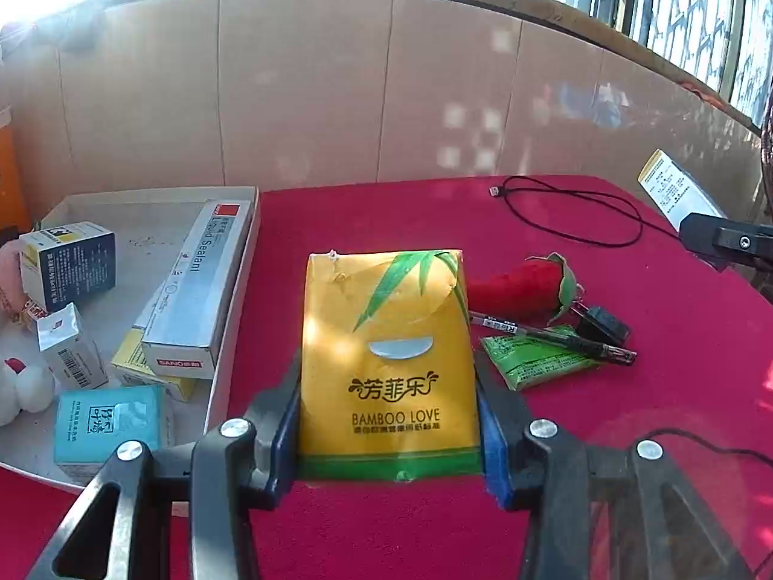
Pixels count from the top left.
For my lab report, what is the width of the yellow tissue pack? 47 millimeters
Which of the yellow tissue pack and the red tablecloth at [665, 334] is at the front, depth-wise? The yellow tissue pack
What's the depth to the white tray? 249 millimeters
